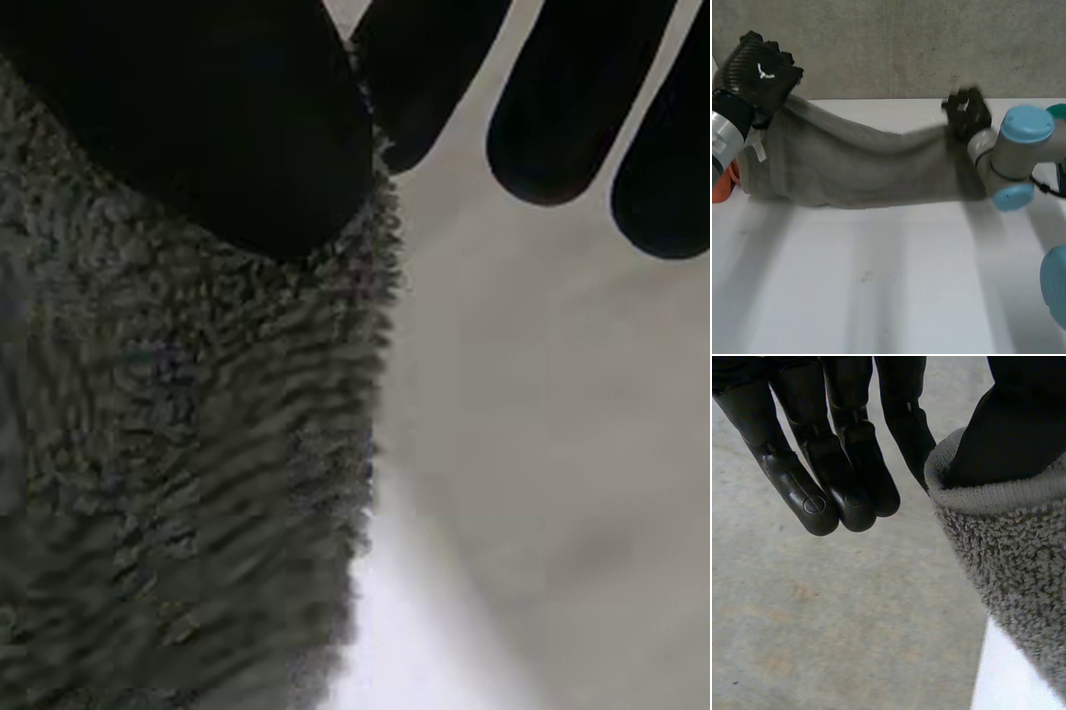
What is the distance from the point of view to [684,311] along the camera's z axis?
1.450 feet

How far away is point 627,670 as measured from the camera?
443 millimetres

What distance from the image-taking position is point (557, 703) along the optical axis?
45.4 centimetres

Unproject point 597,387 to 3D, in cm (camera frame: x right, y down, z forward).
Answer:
(10.6, 1.4, 45.5)

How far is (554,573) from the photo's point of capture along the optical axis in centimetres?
45.8

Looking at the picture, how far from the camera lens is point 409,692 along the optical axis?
0.396 metres

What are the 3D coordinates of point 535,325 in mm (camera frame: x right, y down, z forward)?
(81, -13, 468)

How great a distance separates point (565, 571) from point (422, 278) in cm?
14.6

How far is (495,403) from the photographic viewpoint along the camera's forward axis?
47.4 cm

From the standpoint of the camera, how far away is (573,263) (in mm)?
463

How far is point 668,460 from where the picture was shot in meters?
0.441

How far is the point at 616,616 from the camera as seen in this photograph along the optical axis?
0.446 metres

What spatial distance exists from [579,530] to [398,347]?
0.386 feet

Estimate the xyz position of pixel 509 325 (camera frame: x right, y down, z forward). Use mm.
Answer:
(69, -13, 474)
